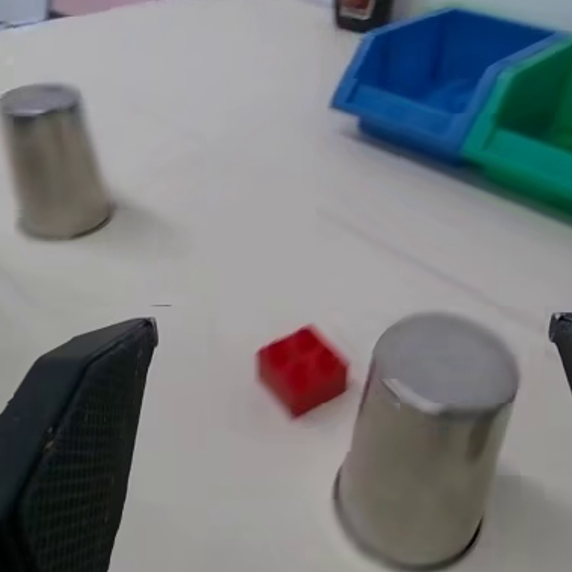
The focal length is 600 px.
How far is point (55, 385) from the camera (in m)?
0.073
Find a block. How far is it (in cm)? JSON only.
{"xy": [304, 367], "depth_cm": 27.1}
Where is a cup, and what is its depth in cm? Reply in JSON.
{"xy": [423, 433], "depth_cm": 18.8}
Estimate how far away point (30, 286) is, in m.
0.332
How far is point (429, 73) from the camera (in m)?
0.567
